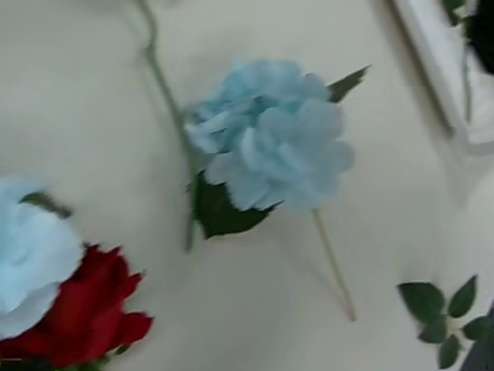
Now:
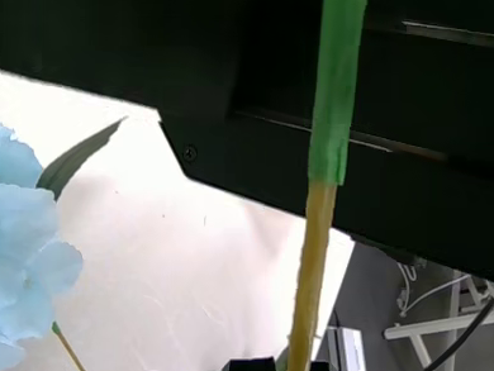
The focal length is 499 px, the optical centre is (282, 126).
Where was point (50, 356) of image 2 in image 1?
[303, 234]
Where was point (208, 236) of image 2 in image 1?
[409, 175]
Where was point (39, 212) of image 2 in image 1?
[331, 118]
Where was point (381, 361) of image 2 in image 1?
out of view
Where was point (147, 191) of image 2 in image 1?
[366, 131]
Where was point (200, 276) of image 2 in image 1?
[403, 205]
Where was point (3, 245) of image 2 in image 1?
[311, 136]
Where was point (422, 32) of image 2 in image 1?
out of view
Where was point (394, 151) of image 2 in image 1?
out of view
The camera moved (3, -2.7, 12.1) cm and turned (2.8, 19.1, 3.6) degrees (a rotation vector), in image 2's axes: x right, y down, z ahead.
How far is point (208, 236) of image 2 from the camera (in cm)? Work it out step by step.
Same point in image 1: (409, 175)
Lens distortion: small
Corrected for the turn = (409, 175) rotated by (-2.8, -19.1, -3.6) degrees = (244, 195)
Parallax in y = 195 - 236 = -41 px
Pixels from centre = 195 - 126 = 69 px
Depth = (focal length * move down - pixels from centre * move ahead) / parallax = (499 * (-2.7) - 69 * 12.1) / (-41) = (-1347.3 - 834.9) / (-41) = -2182.2 / (-41) = 53.2 cm
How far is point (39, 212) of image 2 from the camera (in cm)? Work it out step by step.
Same point in image 1: (331, 118)
Lens distortion: small
Corrected for the turn = (331, 118) rotated by (-2.8, -19.1, -3.6) degrees = (163, 145)
Parallax in x = 163 - 39 = 124 px
Pixels from centre = 163 - 282 = -119 px
Depth = (focal length * move right - pixels from centre * move ahead) / parallax = (499 * 3 - (-119) * 12.1) / 124 = (1497 - (-1439.9)) / 124 = 2936.9 / 124 = 23.7 cm
